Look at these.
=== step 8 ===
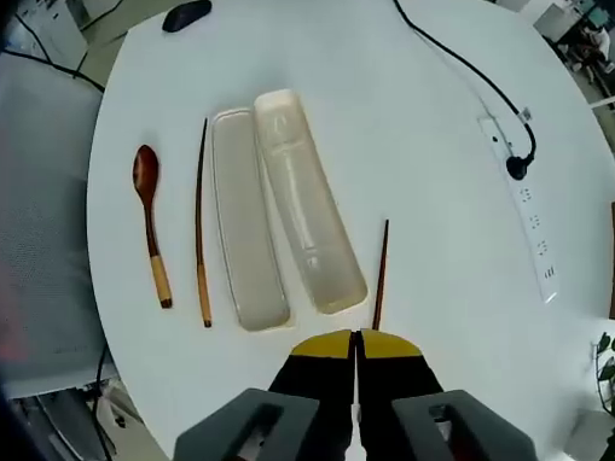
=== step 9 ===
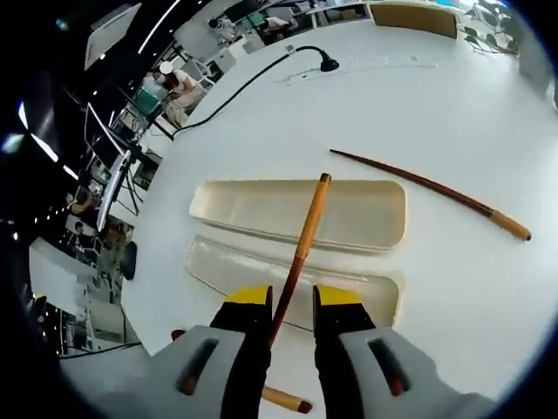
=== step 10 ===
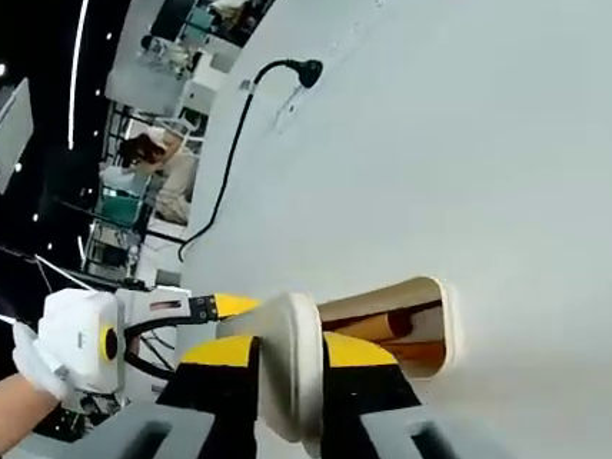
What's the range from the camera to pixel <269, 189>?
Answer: 36.6 centimetres
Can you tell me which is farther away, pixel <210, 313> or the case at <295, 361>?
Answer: pixel <210, 313>
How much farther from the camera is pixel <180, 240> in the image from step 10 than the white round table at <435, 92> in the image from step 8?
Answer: 167.6 centimetres
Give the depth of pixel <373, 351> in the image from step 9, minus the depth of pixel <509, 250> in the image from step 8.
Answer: -20.5 centimetres
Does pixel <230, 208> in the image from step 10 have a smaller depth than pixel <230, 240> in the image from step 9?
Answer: no
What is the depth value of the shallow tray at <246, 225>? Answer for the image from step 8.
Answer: 25.3 centimetres
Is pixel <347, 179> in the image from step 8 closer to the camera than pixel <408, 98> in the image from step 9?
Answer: no
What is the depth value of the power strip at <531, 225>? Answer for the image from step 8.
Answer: 25.8 centimetres
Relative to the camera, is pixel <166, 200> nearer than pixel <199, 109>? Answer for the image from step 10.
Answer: yes
